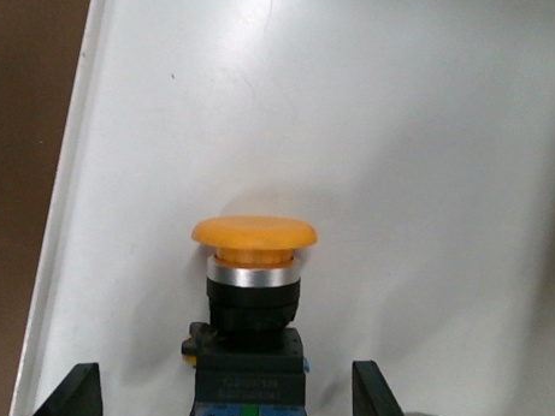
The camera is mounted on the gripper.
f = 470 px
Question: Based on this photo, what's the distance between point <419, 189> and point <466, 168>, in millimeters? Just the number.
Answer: 18

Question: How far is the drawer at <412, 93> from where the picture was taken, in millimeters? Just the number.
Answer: 167

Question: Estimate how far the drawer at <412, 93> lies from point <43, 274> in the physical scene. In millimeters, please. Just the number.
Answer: 146

